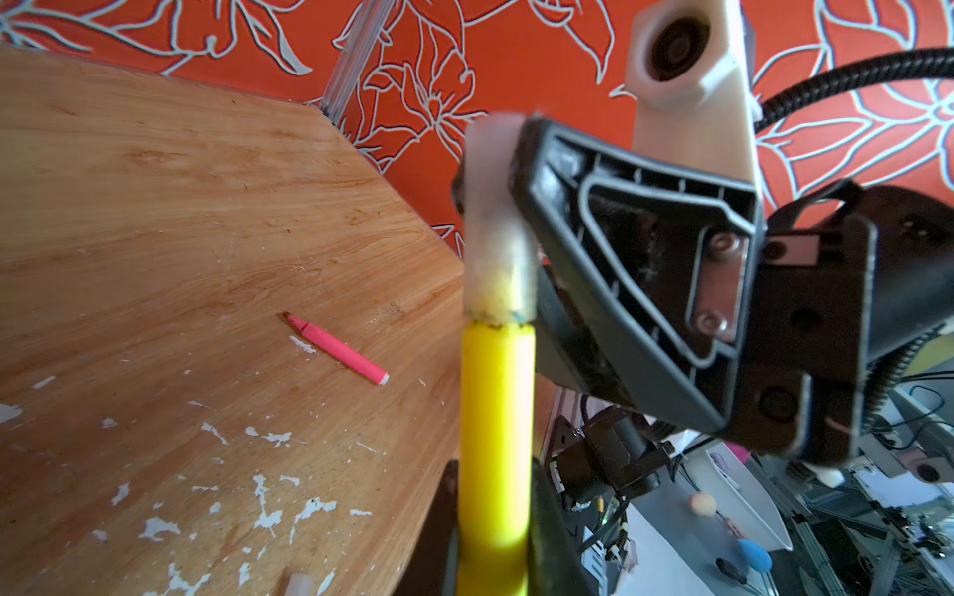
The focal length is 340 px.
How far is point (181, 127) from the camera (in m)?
0.42
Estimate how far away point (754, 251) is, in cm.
9.3
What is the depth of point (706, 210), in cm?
8.8
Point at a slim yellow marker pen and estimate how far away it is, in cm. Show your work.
Pixel: (482, 390)
Edge pixels: (462, 354), (534, 356)
Size in pixels = sqrt((534 - 462)^2 + (356 - 354)^2) = 72 px
Physical size ≈ 1.4 cm
Depth = focal length * physical size / size in pixels = 340 * 1.4 / 72 = 6.6 cm
